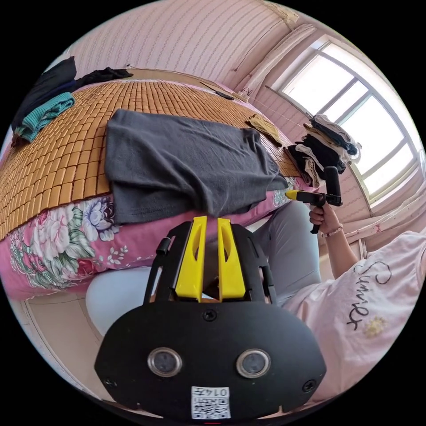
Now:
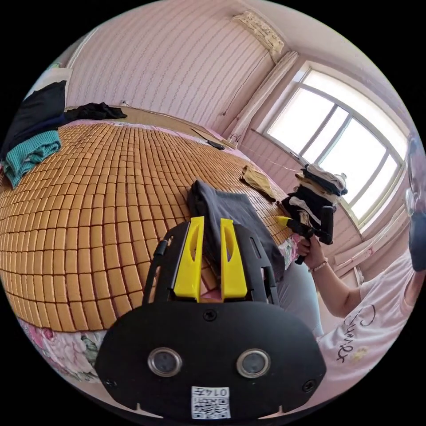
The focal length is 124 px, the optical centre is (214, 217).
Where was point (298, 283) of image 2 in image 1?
[297, 221]
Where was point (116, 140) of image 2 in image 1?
[125, 90]
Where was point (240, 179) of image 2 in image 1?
[246, 122]
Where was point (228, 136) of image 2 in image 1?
[239, 90]
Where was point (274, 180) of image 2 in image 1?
[287, 138]
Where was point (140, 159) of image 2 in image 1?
[148, 100]
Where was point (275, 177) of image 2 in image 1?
[289, 134]
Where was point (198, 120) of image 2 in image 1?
[207, 75]
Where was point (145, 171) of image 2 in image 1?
[152, 106]
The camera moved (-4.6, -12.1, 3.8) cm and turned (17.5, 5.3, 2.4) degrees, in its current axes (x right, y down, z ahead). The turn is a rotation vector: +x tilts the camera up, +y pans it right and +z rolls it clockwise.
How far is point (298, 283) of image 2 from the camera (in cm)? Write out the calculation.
Same point in image 1: (297, 221)
Lens distortion: too large to triangulate
Depth ≈ 36.4 cm
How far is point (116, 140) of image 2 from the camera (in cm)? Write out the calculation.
Same point in image 1: (125, 90)
Lens distortion: too large to triangulate
Depth ≈ 34.7 cm
